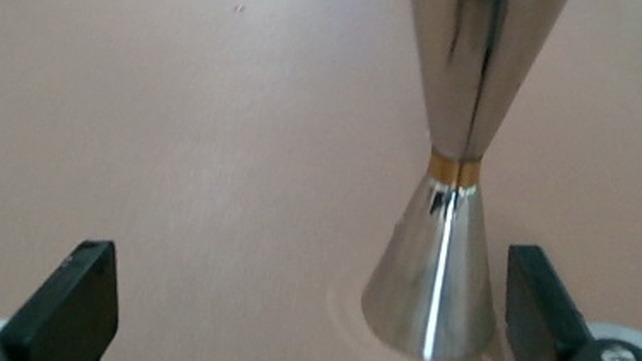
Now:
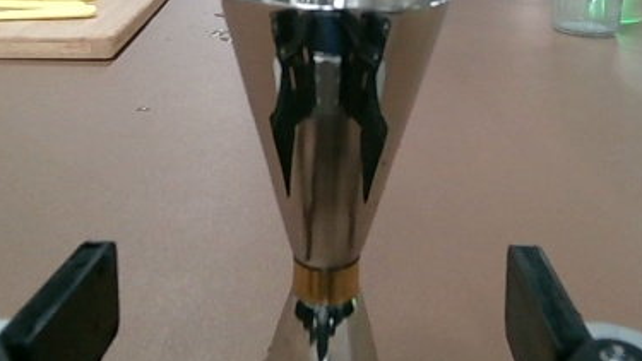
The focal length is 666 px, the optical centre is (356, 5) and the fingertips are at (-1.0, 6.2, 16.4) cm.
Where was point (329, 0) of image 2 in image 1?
out of view
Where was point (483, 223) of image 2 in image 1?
[548, 136]
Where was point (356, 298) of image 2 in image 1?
[476, 186]
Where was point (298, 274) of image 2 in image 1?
[434, 161]
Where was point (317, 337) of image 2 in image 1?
[444, 211]
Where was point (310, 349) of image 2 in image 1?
[437, 220]
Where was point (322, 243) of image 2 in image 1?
[456, 141]
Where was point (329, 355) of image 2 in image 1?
[452, 226]
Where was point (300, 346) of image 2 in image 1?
[429, 216]
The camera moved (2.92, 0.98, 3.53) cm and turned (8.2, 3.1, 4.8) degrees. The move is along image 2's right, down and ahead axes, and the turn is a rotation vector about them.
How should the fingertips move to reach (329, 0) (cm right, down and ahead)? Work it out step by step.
Match in image 1: out of view, so can't triangulate
Depth ≈ 16.0 cm
Right of the camera = (x - centre x) × depth / focal length = (329 - 356) × 16.0 / 666 = -0.6 cm
Down from the camera = (y - centre y) × depth / focal length = (0 - 5) × 16.0 / 666 = -0.1 cm
From the fingertips = (right, down, depth) - fingertips = (-0.6, -0.1, 16.0) - (-1.0, 6.2, 16.4) = (0.4, -6.3, -0.4) cm
Is that point where the fingertips would close? no
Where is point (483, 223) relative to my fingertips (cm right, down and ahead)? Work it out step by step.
Match in image 1: (548, 136)
Lens distortion: small
With the camera's turn undone = (548, 136) rotated by (-8.2, -3.1, -4.8) degrees = (530, 220)
Disparity in x = 530 - 483 = 47 px
Pixels from centre = 530 - 356 = 174 px
Depth = (focal length × move right - pixels from centre × move ahead) / disparity = (666 × 2.92 - 174 × 3.53) / 47 = (1944.72 - 614.22) / 47 = 1330.5 / 47 = 28.3 cm
Right of the camera = (x - centre x) × depth / focal length = (483 - 356) × 28.3 / 666 = 5.4 cm
Down from the camera = (y - centre y) × depth / focal length = (223 - 5) × 28.3 / 666 = 9.3 cm
From the fingertips = (right, down, depth) - fingertips = (5.4, 9.3, 28.3) - (-1.0, 6.2, 16.4) = (6.4, 3.1, 11.9) cm
Is that point where the fingertips would close? no
